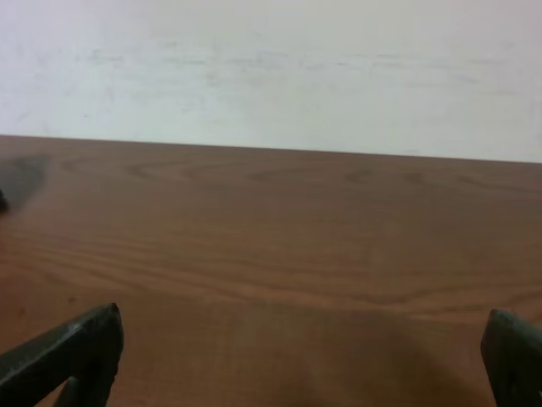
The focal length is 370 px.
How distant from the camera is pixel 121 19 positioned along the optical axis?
57.2 centimetres

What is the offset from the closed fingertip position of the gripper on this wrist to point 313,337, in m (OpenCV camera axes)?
(0.027, 0.074, 0.199)

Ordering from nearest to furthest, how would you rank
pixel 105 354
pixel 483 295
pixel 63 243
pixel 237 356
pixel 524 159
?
1. pixel 105 354
2. pixel 237 356
3. pixel 483 295
4. pixel 63 243
5. pixel 524 159

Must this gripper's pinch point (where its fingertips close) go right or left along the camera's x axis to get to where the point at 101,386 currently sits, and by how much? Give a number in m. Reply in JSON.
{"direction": "left", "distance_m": 0.048}

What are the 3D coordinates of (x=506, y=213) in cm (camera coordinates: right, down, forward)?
(29.5, 1.2, 43.3)

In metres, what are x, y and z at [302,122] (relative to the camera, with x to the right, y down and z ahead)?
(0.052, -0.131, 0.591)

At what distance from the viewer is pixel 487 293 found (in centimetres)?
32.1

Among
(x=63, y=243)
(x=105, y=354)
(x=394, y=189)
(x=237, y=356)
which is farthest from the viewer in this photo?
(x=394, y=189)

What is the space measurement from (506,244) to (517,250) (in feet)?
0.043

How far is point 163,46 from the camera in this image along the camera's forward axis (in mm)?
580

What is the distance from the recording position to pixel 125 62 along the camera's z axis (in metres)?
0.607

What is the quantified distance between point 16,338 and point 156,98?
42.5 centimetres

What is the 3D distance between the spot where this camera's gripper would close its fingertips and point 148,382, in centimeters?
22.0

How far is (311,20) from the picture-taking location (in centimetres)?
51.2

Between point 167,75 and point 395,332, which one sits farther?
point 167,75

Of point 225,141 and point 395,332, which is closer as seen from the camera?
point 395,332

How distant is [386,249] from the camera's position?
38.4 cm

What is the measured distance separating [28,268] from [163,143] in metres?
0.334

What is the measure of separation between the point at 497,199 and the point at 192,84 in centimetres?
48.5

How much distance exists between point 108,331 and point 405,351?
24.8 centimetres

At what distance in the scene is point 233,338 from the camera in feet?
0.977

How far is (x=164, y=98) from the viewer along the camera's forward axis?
62.4cm

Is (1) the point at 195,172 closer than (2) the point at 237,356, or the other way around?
(2) the point at 237,356

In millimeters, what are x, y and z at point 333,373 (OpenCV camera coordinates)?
(46, 125, 265)

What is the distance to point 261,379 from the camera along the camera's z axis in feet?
0.871

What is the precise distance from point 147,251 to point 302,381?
222mm

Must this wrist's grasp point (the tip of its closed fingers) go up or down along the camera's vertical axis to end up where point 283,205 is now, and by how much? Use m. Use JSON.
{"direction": "up", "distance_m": 0.032}
